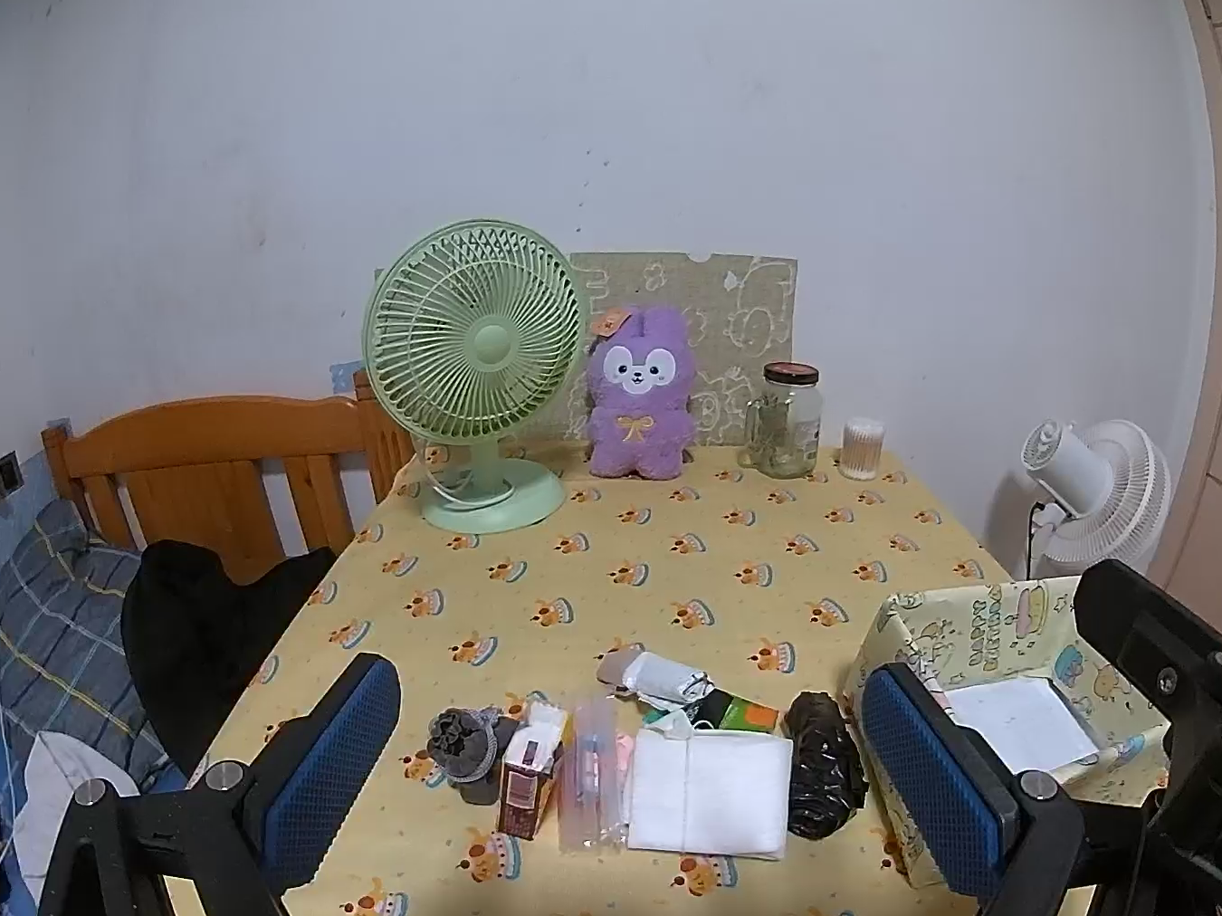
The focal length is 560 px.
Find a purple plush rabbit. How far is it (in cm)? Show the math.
Position in the image: (639, 374)
Endpoints: (641, 308), (641, 475)
Apparent span = 475 - 308 = 167 px
Physical span ≈ 22.4 cm
Depth = focal length × physical span / apparent span = 560 × 22.4 / 167 = 75.1 cm
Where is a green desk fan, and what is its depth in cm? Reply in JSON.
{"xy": [473, 321], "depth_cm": 46.1}
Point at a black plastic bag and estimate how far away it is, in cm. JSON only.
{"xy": [825, 787], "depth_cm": 26.9}
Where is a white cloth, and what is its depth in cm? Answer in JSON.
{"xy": [710, 791], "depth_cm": 26.5}
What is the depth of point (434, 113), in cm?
59.2
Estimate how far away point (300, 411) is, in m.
0.739
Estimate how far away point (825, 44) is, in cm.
55.3
